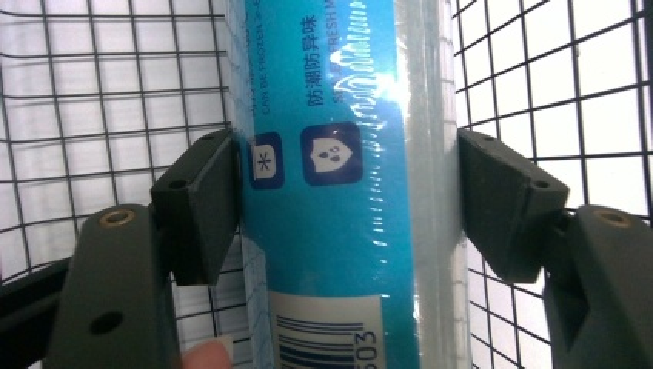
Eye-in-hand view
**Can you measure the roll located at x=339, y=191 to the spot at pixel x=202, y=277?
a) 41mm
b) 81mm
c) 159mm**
a)

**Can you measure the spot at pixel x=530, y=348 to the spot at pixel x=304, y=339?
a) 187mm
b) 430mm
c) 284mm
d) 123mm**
d)

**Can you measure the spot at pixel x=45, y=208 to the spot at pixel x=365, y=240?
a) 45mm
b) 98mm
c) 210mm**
b)

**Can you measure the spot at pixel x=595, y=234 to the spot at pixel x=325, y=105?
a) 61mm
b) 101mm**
a)

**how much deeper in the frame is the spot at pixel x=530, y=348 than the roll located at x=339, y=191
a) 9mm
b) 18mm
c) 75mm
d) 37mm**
c)

